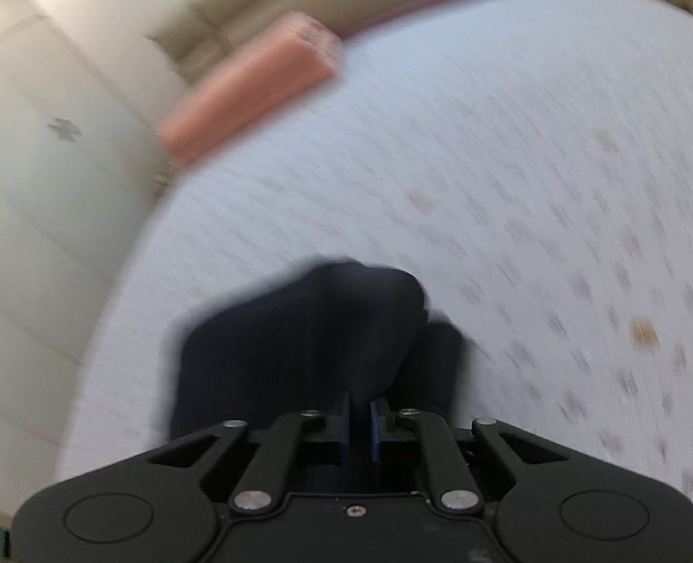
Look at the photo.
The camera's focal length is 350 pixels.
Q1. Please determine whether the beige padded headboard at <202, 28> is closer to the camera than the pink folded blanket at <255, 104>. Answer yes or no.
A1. no

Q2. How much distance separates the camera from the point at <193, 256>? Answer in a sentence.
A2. The estimated depth of the point at <193, 256> from the camera is 0.64 m.

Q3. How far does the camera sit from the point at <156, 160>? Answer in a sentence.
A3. In camera coordinates, the point at <156, 160> has a depth of 1.84 m.

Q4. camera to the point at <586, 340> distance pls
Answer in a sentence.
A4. Along the camera's viewing axis, the point at <586, 340> is 0.22 m out.

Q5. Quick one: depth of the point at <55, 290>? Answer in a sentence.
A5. The camera sees the point at <55, 290> at a depth of 1.16 m.

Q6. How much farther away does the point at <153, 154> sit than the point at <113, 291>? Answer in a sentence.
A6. Subtracting the depth of the point at <113, 291> from that of the point at <153, 154> gives 0.38 m.

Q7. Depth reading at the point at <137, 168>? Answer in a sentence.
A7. Measured from the camera, the point at <137, 168> is 1.71 m away.

